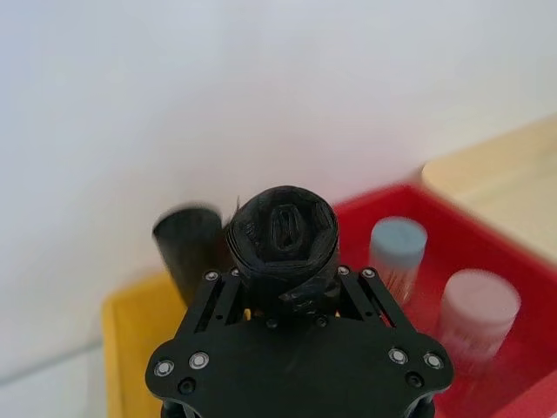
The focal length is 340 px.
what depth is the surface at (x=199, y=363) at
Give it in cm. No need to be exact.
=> 10 cm
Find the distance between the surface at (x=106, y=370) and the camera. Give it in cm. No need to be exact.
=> 26 cm
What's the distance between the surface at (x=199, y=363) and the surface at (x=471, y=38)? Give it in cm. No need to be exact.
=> 43 cm
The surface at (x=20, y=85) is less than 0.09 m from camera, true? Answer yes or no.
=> No
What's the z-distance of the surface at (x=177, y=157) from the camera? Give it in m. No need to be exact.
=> 0.30 m
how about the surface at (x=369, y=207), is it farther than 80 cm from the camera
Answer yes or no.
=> No
